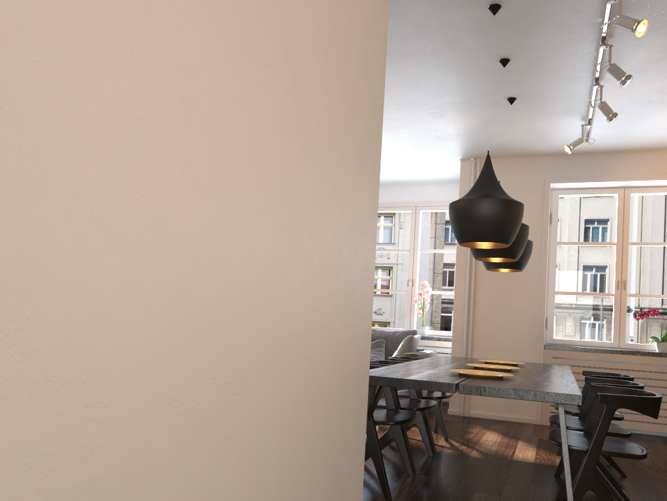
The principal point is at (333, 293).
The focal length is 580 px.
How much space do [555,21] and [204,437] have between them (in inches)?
141

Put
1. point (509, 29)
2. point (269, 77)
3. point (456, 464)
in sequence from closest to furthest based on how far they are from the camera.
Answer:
point (269, 77) < point (509, 29) < point (456, 464)

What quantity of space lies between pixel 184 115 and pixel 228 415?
1.21 ft

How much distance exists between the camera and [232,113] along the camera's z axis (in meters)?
0.72

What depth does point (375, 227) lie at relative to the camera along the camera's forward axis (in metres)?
1.30

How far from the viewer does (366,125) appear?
48.0 inches

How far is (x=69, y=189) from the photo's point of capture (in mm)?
487

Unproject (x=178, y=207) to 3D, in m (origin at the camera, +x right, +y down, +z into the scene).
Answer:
(-0.17, -0.09, 0.63)

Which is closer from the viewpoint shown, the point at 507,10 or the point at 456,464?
the point at 507,10

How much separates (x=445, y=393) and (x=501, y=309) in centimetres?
187

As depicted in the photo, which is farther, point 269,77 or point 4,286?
point 269,77

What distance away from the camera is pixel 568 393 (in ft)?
8.45

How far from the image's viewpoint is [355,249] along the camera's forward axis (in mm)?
1184

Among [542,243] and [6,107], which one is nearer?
[6,107]

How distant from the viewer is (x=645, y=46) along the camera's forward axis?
366cm

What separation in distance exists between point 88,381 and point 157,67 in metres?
0.32

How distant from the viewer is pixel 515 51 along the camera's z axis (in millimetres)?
3828

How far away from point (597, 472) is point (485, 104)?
3011mm

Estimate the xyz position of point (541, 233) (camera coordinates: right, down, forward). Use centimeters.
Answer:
(217, -63, 601)

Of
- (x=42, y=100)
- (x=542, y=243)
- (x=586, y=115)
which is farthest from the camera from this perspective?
(x=542, y=243)

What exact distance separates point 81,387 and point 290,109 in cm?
54

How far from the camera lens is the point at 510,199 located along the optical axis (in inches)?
121

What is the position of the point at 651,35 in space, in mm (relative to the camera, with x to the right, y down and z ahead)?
(1943, -1579, 3525)
